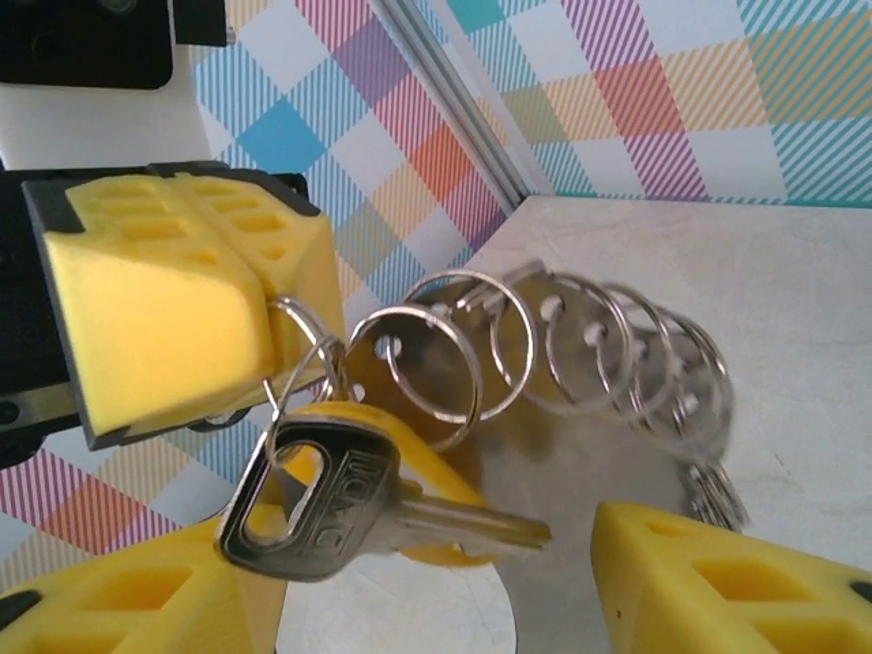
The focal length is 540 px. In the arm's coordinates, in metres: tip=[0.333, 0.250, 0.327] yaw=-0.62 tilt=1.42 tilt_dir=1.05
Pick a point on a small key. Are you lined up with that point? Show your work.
Small key: pixel (359, 510)
Spot straight below the gripper: (438, 530)
Offset right in the picture ~ -0.002 m
Offset up in the picture ~ -0.006 m (as if seen from straight overhead; perspective puts the point's pixel above the landing spot)
Picture right, in the arm's axes = (cos(yaw), sin(yaw)) = (cos(-0.62), sin(-0.62)) = (0.814, -0.581)
Picture up, in the arm's axes = (-sin(yaw), cos(yaw)) = (0.581, 0.814)
Move = offset right * picture right + offset up * picture up = -0.002 * (0.814, -0.581) + (-0.006) * (0.581, 0.814) = (-0.005, -0.004) m
Goal = tip + move = (0.333, 0.250) + (-0.005, -0.004) = (0.328, 0.246) m
Distance to move = sqrt((-0.005)**2 + (-0.004)**2) = 0.006 m
Lined up (within 0.02 m)? 0.006 < 0.02, so yes
